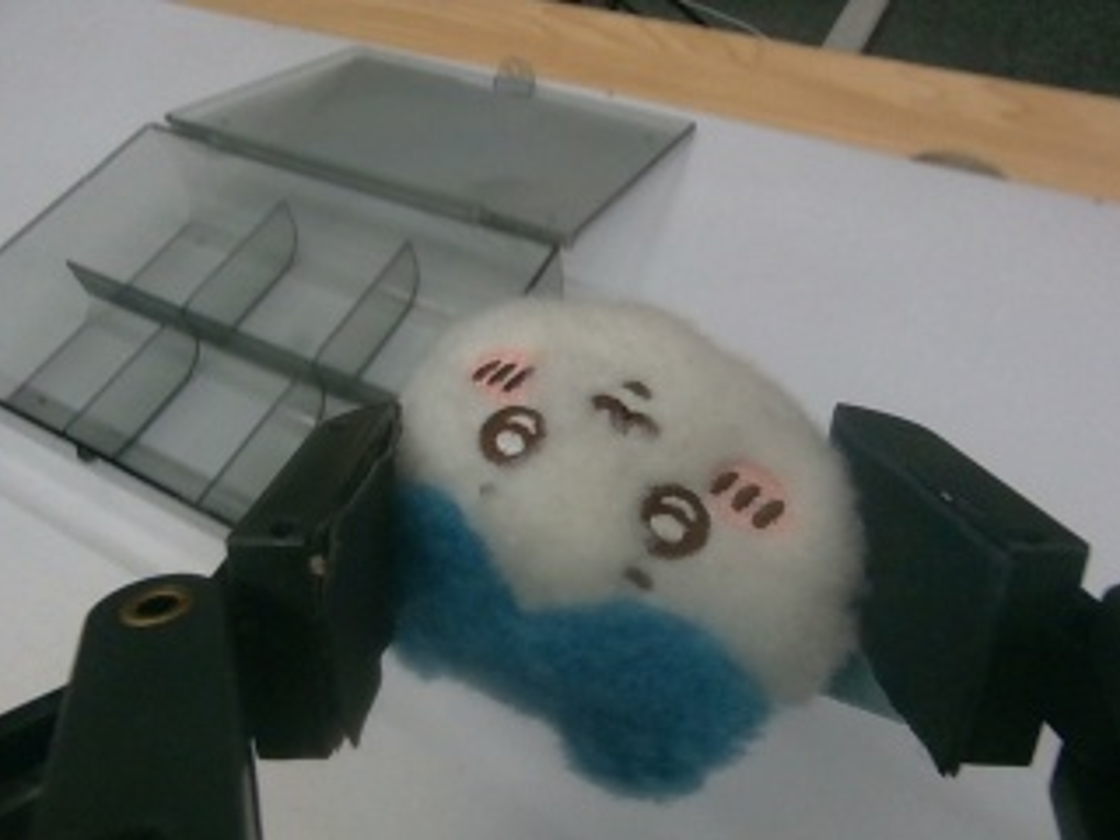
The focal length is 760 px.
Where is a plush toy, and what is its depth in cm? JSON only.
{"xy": [628, 533], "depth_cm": 7.1}
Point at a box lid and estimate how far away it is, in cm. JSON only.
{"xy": [509, 155], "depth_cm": 33.5}
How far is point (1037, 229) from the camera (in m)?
0.284
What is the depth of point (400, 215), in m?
0.266
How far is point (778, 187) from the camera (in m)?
0.308
